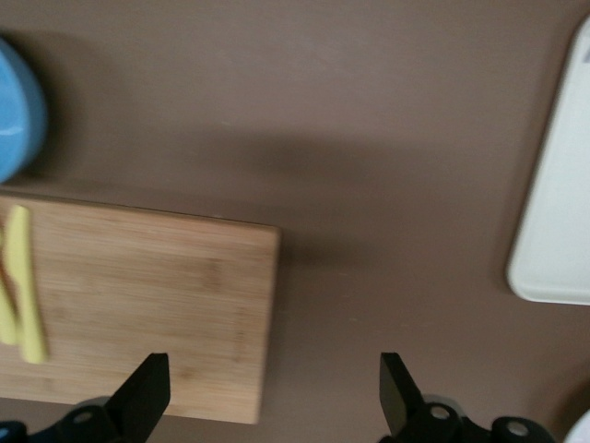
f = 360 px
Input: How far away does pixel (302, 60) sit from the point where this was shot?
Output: Maybe 29.7 centimetres.
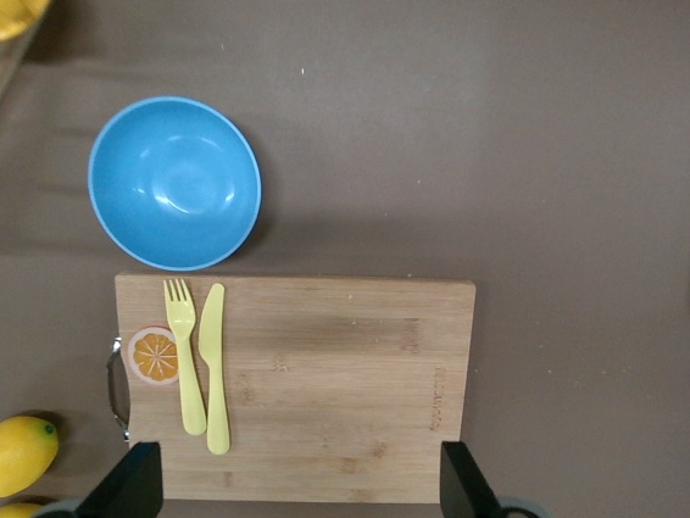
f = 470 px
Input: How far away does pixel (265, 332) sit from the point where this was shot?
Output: Maybe 43.6 centimetres.
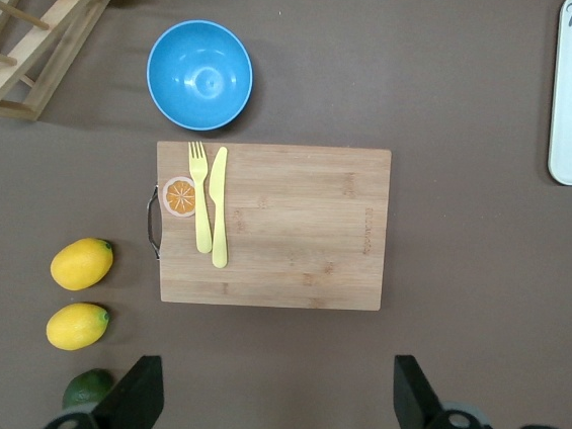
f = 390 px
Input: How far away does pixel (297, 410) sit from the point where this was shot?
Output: Maybe 62.5 centimetres.
